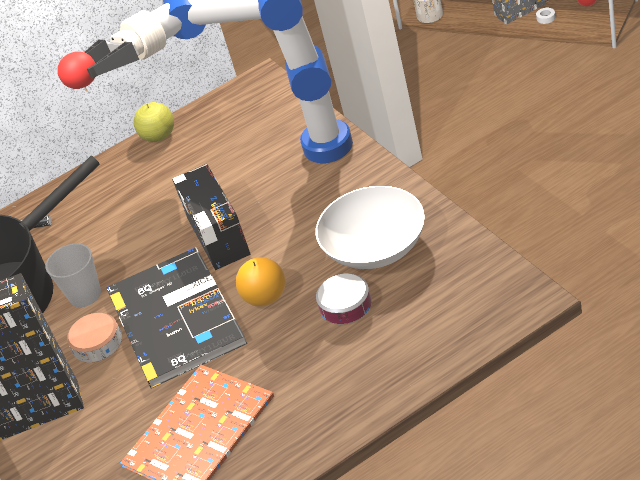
Input: What's the depth of the can @ <343, 298> in this frame? Report lengths in metres.
Output: 2.09 meters
Input: What's the depth of point <372, 38> in this frame? Report lengths in metres.
Output: 3.38 meters
Input: What's the depth of the box @ <211, 216> in this frame? Report lengths in metres.
Output: 2.20 meters
Input: What's the depth of the bowl @ <370, 227> in this frame? Report lengths in metres.
Output: 2.24 meters
Input: What's the depth of point <498, 9> in this frame? Report lengths in metres.
Output: 4.05 meters
